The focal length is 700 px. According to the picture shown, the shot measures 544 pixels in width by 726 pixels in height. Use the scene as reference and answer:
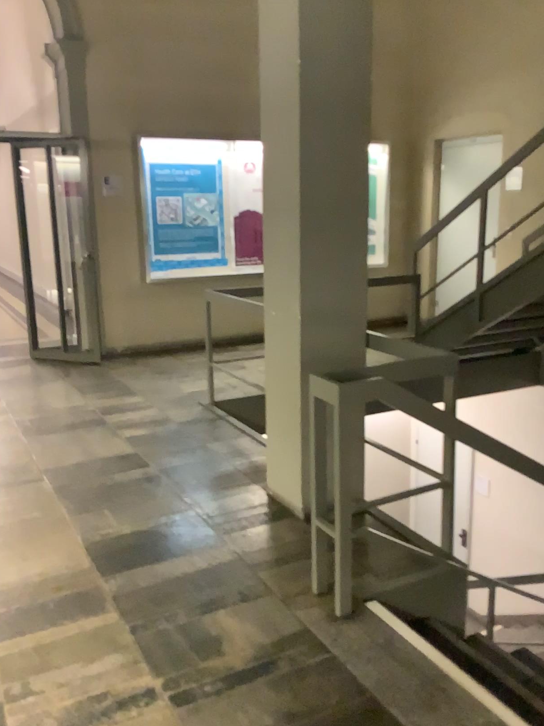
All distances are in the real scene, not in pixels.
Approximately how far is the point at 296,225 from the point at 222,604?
167 cm

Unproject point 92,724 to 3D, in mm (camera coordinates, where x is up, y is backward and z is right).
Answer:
(-1083, -2118, -537)

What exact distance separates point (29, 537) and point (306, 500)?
1317 mm

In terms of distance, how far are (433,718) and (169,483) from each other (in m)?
2.13

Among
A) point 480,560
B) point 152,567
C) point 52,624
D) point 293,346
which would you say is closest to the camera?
point 52,624

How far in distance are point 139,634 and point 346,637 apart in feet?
2.45

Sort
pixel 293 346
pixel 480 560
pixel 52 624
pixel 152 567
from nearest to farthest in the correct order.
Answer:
pixel 52 624 < pixel 152 567 < pixel 293 346 < pixel 480 560

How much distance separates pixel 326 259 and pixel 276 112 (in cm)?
69

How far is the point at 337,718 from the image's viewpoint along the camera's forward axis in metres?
2.12

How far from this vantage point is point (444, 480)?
3086 mm

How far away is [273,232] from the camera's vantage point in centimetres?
326

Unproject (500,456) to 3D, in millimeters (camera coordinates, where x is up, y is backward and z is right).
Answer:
(-384, -2864, 937)

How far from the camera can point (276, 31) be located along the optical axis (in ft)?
9.87

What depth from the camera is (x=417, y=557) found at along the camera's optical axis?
9.31ft

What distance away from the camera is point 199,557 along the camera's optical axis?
3089 millimetres

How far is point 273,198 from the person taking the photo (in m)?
3.20

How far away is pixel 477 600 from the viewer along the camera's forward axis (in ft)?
11.7

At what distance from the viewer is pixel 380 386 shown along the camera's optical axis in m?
2.64

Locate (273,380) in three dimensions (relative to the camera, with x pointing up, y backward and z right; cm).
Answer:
(-8, -351, 1)

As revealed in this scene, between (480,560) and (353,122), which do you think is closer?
(353,122)

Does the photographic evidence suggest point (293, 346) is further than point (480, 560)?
No

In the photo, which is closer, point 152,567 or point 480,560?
point 152,567

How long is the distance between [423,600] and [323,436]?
2.69 ft
